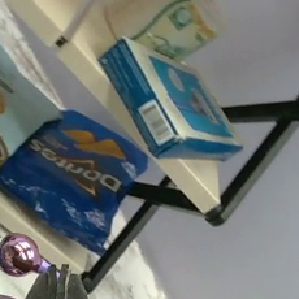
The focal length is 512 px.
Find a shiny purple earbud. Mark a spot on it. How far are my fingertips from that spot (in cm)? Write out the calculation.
Where the fingertips would meet: pixel (59, 282), depth ≈ 14.9 cm
Shiny purple earbud: pixel (18, 252), depth ≈ 14.5 cm
Forward = object depth - fingertip depth = 14.5 - 14.9 = -0.4 cm
Right of the fingertips ≈ -1.1 cm
Down from the fingertips ≈ -0.9 cm
Distance = √(forward² + right² + down²) = √((-0.4)² + (-1.1)² + (-0.9)²) = 1.5 cm
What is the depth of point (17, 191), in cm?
60.3
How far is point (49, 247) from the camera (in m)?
0.63
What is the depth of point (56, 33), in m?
0.46
